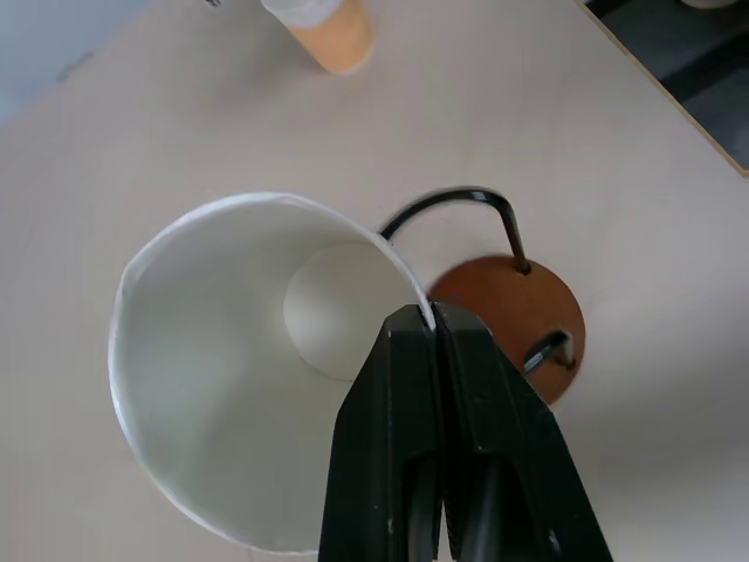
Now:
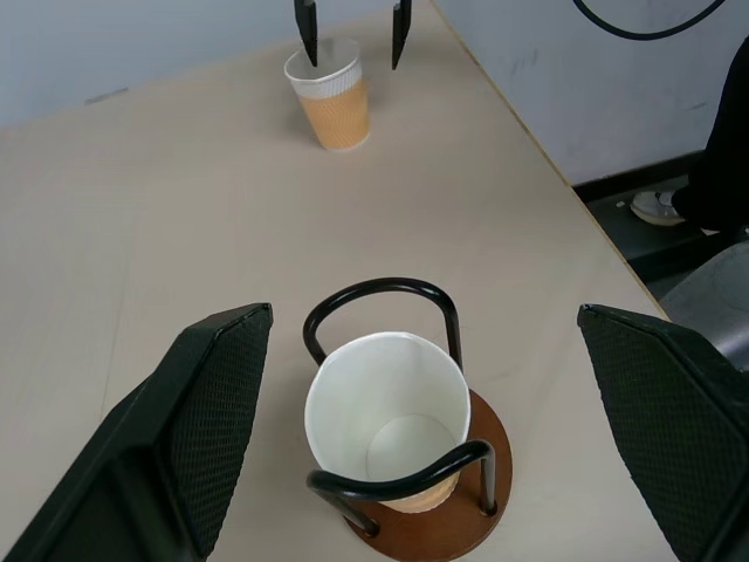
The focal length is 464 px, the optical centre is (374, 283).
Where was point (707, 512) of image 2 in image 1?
on the gripper
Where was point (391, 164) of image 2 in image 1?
[405, 72]
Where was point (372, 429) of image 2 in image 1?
hidden
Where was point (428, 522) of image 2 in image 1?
hidden
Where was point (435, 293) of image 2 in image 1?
moved
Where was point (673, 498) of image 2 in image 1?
on the gripper
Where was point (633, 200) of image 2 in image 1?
out of view
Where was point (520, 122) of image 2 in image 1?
out of view
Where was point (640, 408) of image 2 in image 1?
on the gripper
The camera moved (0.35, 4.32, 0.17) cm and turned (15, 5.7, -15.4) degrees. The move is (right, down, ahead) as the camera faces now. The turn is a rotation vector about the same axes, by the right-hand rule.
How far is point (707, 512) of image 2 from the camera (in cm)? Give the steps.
In image 1: it moves with the camera, so can't triangulate
Estimated depth ≈ 6.5 cm
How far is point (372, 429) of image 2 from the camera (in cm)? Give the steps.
In image 1: hidden, so can't triangulate
Estimated depth ≈ 25.8 cm
